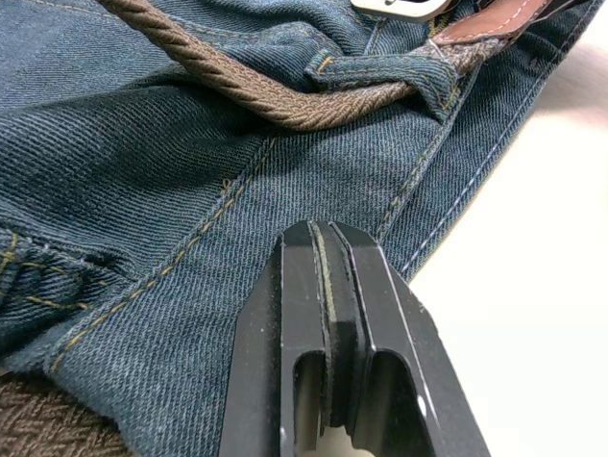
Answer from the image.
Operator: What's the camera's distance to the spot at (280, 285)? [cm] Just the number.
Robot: 6.7
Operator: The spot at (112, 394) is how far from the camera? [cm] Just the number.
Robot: 7.2
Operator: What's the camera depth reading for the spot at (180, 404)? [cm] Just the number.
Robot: 7.2
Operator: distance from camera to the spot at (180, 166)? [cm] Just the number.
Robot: 9.8
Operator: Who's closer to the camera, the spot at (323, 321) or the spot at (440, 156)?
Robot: spot at (323, 321)
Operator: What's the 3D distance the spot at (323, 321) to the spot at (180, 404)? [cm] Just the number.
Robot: 3.4
